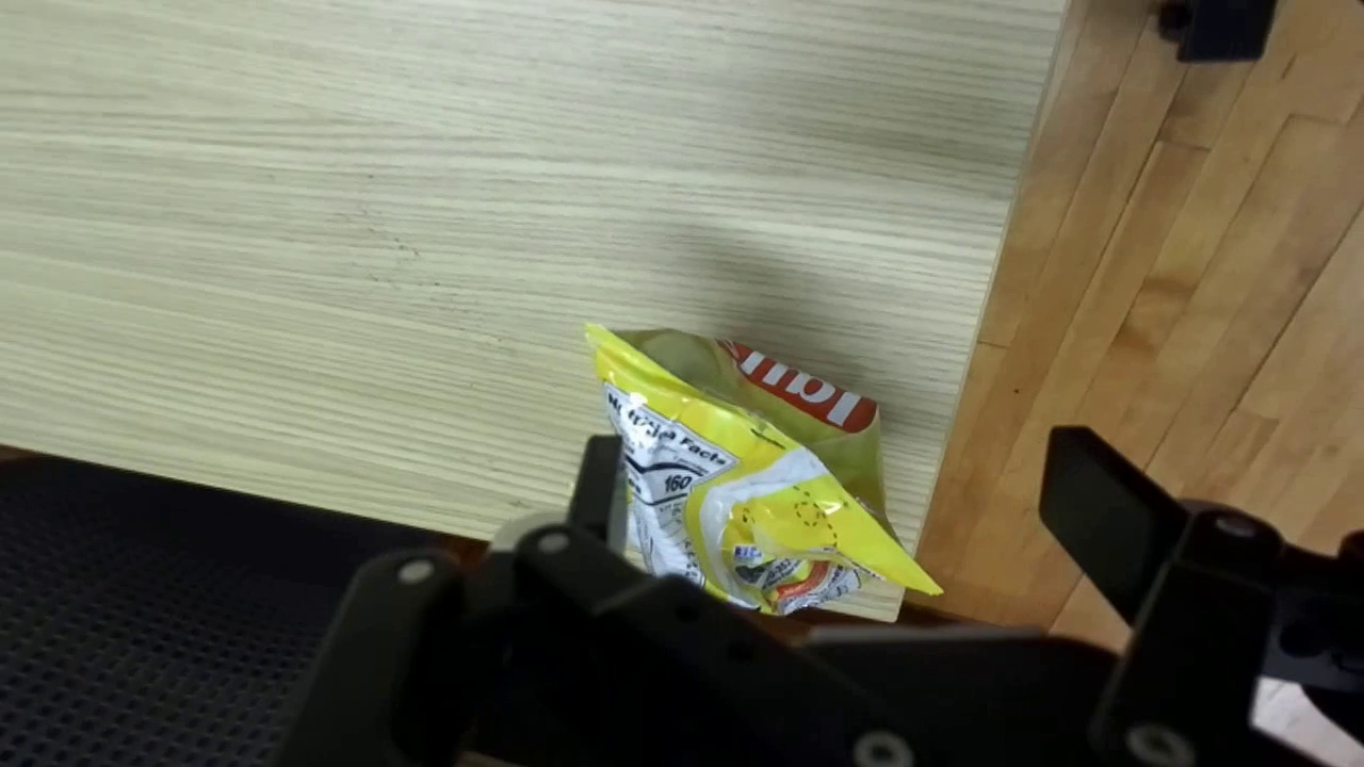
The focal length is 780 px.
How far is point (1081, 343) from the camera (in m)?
1.003
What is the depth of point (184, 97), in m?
0.294
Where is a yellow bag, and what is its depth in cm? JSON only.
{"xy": [750, 438], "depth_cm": 22.1}
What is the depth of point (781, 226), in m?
0.267
